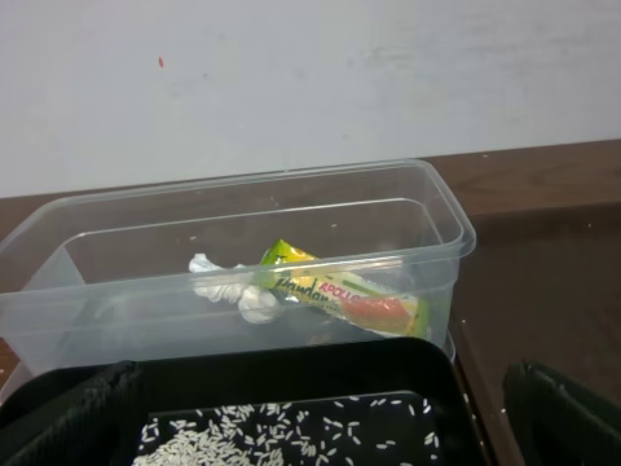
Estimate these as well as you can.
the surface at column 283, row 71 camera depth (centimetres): 55.3
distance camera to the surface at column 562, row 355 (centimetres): 28.7
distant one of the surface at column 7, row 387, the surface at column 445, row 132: surface at column 445, row 132
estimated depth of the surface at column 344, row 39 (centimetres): 53.1
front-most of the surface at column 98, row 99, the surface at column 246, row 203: surface at column 246, row 203
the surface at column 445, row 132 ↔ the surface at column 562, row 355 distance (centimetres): 37.6
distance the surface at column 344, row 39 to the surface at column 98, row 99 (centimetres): 34.1
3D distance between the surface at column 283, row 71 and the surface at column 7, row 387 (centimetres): 44.6
